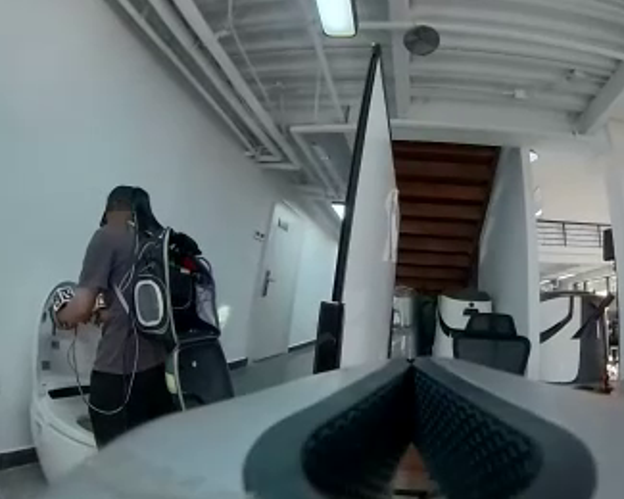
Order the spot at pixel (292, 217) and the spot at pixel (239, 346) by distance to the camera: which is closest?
The spot at pixel (239, 346)
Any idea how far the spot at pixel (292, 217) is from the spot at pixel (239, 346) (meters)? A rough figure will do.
1.8 m
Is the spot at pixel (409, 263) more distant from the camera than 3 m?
Yep
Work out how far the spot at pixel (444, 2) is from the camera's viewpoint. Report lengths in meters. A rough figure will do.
1.2 m
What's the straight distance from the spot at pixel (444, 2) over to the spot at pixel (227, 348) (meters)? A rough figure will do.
3.5 m
